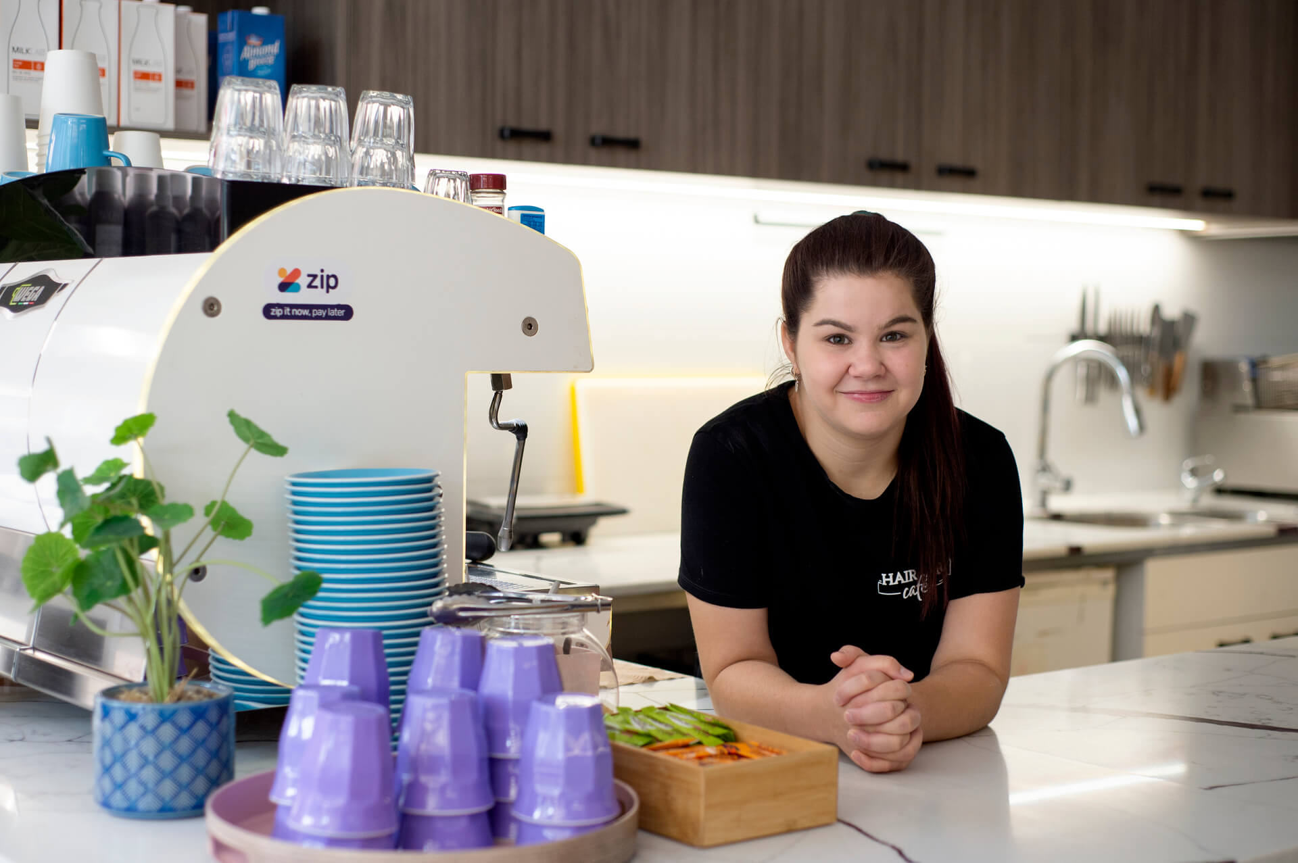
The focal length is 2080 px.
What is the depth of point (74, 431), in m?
1.958
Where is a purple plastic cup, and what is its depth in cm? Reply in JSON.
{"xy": [566, 763], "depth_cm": 162.5}
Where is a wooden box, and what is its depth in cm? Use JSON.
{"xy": [735, 789], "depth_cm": 173.5}
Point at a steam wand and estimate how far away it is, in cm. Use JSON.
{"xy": [518, 455], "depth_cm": 218.2}
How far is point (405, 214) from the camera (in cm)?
199.0
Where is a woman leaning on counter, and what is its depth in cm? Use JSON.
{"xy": [856, 521], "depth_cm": 238.4}
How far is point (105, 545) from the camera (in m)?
1.700
